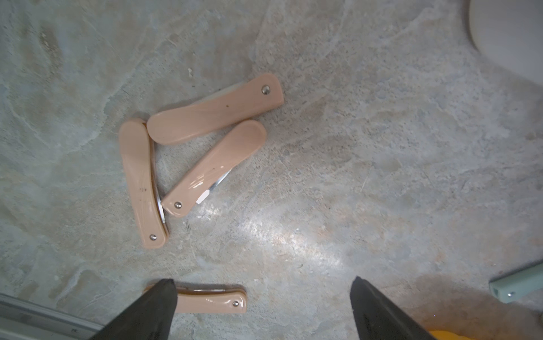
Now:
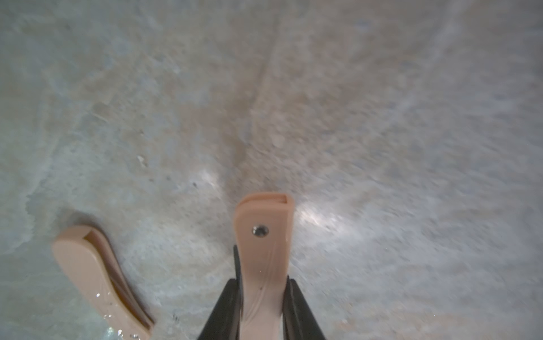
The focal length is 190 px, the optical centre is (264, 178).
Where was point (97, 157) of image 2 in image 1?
[164, 68]
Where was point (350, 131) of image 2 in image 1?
[309, 55]
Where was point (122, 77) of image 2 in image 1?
[190, 20]
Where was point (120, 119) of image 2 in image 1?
[183, 43]
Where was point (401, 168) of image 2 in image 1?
[341, 81]
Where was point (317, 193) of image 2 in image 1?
[294, 98]
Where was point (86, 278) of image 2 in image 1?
[135, 161]
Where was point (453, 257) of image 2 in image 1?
[389, 155]
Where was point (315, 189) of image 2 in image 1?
[293, 95]
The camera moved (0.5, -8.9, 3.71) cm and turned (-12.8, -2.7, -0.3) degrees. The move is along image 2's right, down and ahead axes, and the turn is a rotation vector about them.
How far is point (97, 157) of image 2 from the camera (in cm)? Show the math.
Match in image 1: (164, 68)
Lens distortion: small, but non-square pixels can throw off triangulation
Depth by eye ~ 7.6 cm
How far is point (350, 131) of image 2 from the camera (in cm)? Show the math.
Match in image 1: (309, 55)
Lens distortion: small, but non-square pixels can throw off triangulation
Depth by eye ~ 7.1 cm
